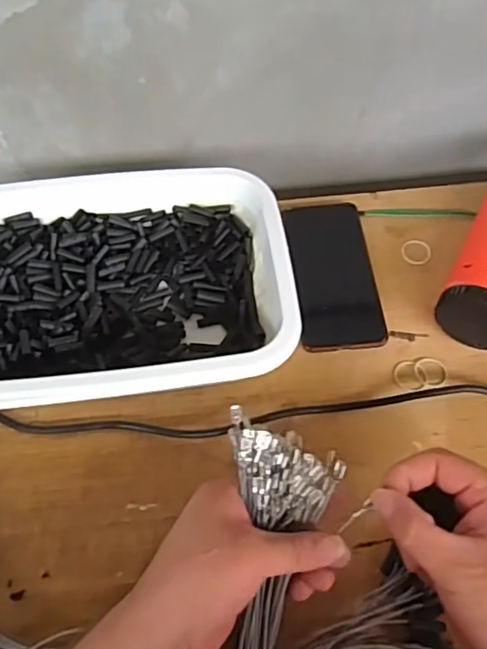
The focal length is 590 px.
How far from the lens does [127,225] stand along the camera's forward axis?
1.815 feet

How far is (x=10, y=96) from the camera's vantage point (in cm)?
56.5

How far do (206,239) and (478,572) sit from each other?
34.4 centimetres

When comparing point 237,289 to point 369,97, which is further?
point 369,97

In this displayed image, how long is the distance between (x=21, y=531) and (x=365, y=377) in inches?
12.02

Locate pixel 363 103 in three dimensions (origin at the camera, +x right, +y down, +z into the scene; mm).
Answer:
(126, -231, 602)

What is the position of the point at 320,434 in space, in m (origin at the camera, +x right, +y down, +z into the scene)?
(0.064, 0.090, 0.493)

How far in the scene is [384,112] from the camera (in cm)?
61.5

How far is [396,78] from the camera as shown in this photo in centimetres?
58.6

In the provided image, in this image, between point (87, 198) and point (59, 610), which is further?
point (87, 198)

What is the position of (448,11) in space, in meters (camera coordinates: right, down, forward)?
(0.192, -0.293, 0.536)

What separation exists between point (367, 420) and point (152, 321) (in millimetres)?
205

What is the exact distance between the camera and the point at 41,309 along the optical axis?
0.510 m

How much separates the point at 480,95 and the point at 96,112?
1.327 ft

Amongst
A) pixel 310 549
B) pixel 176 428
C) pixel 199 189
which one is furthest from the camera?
pixel 199 189

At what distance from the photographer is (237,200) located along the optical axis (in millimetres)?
556

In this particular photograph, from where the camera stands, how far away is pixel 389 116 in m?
0.619

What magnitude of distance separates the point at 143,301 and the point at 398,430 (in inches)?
9.79

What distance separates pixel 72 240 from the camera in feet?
1.761

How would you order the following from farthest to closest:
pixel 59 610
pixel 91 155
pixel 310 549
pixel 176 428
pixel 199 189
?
pixel 91 155 > pixel 199 189 > pixel 176 428 > pixel 59 610 > pixel 310 549

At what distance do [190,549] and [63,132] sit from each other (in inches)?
17.16

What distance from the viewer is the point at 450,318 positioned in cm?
51.0

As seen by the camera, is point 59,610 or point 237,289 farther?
point 237,289
